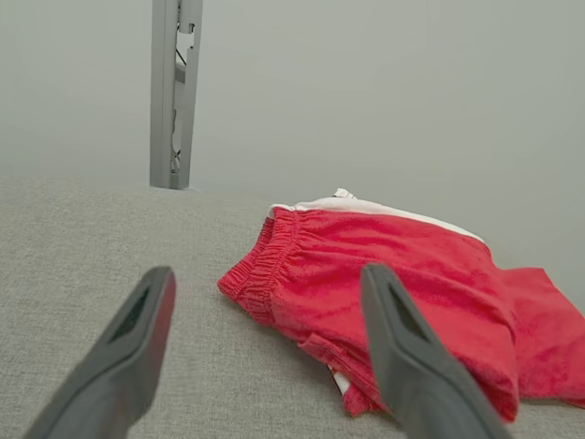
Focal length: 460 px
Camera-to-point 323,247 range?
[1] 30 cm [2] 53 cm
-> 1
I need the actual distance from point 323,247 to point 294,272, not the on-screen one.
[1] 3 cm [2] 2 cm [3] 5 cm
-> 1
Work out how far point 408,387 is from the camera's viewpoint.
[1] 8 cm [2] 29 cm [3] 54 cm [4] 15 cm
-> 1
